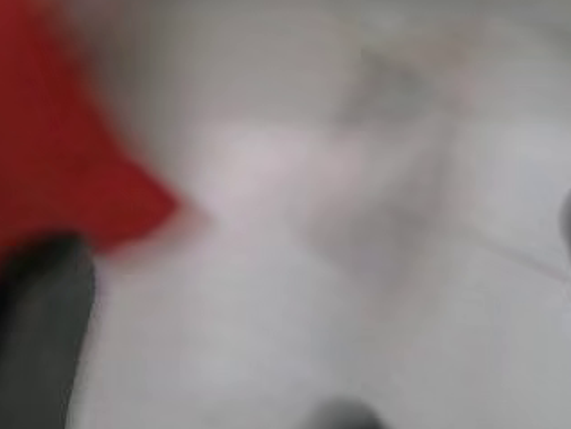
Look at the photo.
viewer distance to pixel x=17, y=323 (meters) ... 0.069
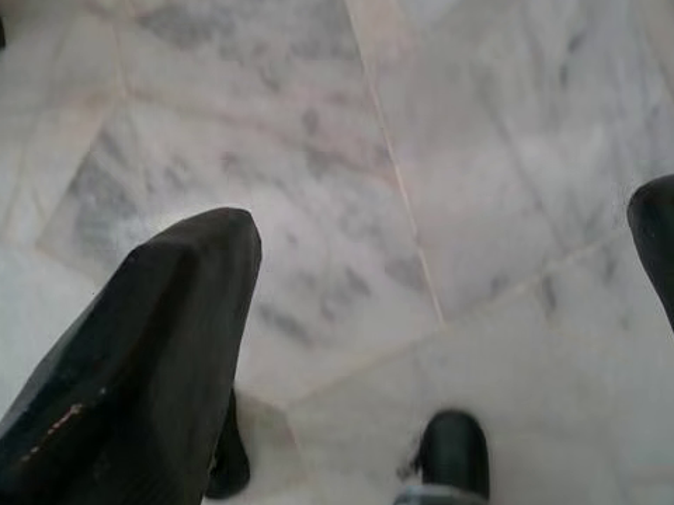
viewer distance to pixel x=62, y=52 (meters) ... 0.835
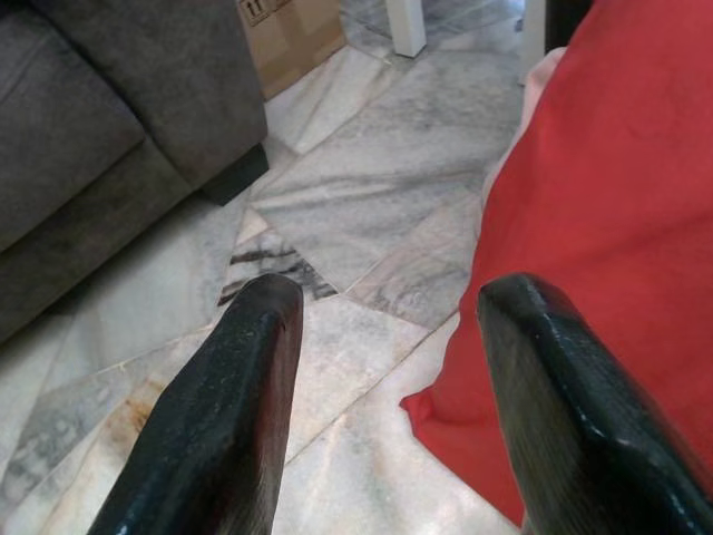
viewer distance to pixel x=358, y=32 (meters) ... 0.998
